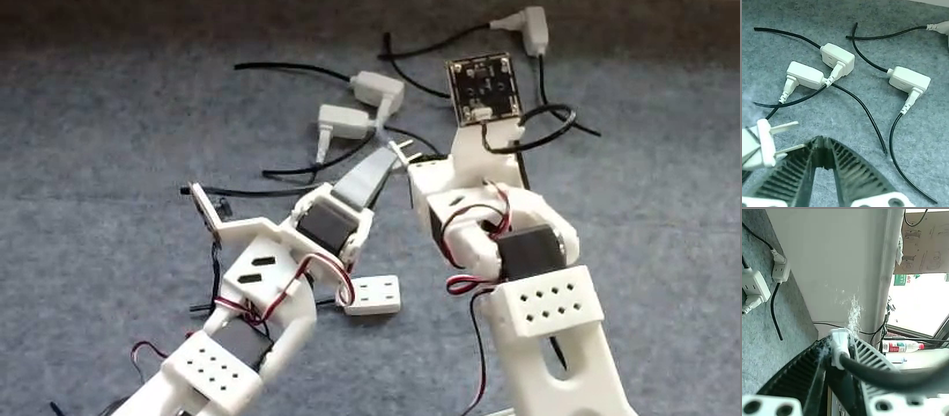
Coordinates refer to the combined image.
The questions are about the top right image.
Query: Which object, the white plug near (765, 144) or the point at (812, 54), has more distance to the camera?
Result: The point at (812, 54)
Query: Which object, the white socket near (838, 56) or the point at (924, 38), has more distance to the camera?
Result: The point at (924, 38)
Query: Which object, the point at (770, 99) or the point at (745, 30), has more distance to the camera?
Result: The point at (745, 30)
